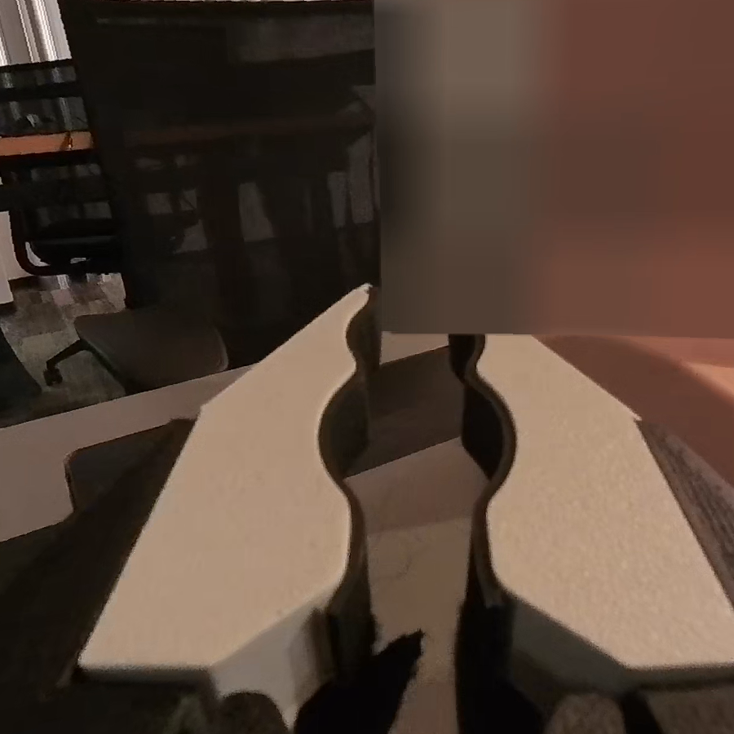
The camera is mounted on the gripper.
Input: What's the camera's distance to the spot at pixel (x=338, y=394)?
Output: About 101 millimeters from the camera.
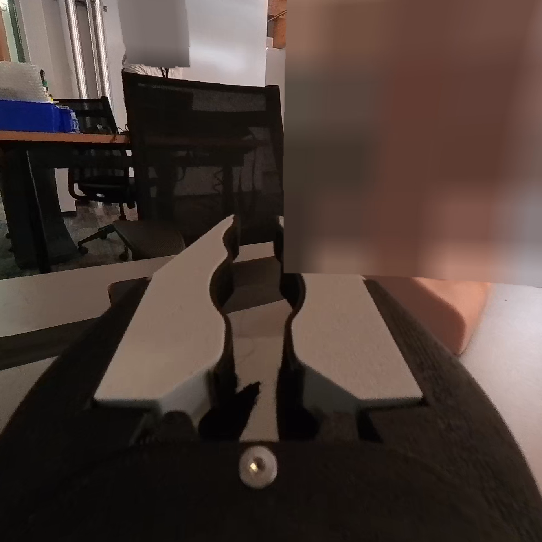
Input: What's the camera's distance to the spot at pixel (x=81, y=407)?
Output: About 63 millimeters from the camera.
